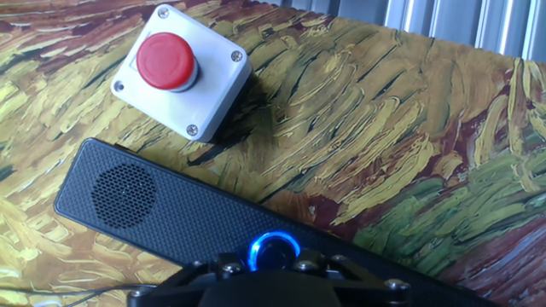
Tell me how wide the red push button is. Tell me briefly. Best guess: 3 cm.
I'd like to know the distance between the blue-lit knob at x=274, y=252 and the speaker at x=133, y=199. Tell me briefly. Around 11 cm, point to point.
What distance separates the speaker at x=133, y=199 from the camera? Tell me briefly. Looks like 27 cm.
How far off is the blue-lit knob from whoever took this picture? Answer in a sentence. I'd estimate 26 cm.
